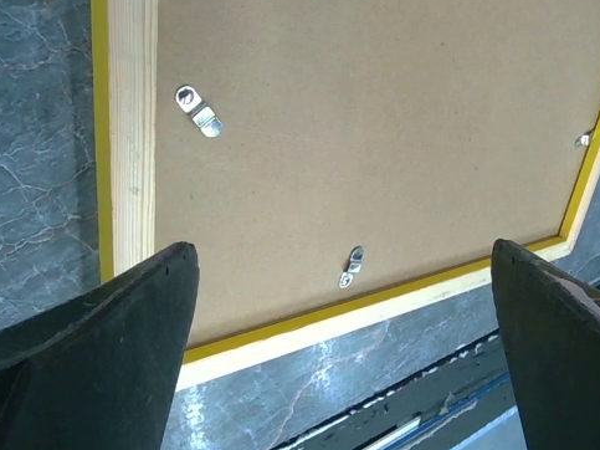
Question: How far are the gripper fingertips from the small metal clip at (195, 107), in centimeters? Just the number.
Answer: 8.8

